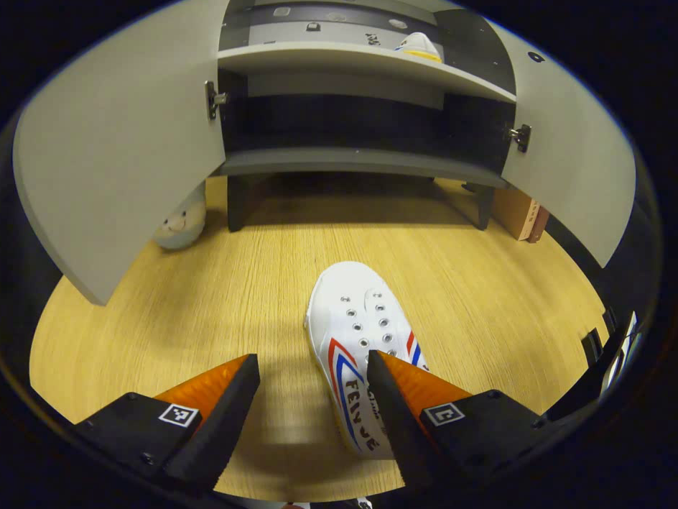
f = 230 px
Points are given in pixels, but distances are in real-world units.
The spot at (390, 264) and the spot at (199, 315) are 25.8 centimeters apart.
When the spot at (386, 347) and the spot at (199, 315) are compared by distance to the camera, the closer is the spot at (386, 347).
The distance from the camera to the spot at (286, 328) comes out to 22.5 centimeters.
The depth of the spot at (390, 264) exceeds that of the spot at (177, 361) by 14.8 centimeters.
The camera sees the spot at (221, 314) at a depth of 22.4 centimeters.
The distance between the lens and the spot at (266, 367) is 19.0 centimeters.
